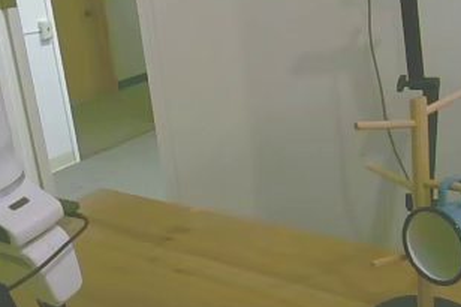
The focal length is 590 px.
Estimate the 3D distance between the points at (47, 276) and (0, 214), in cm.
7.7
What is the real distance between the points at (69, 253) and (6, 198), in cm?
8.7
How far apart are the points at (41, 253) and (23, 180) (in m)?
0.086
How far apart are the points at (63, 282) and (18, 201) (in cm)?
9.5
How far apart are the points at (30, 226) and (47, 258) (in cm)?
3.7
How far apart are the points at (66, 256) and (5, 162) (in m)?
0.116
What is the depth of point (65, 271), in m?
0.606
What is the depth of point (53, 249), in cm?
59.8
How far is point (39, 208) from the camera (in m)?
0.603
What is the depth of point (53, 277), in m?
0.595
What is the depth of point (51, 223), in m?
0.602
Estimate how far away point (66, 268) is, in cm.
60.8
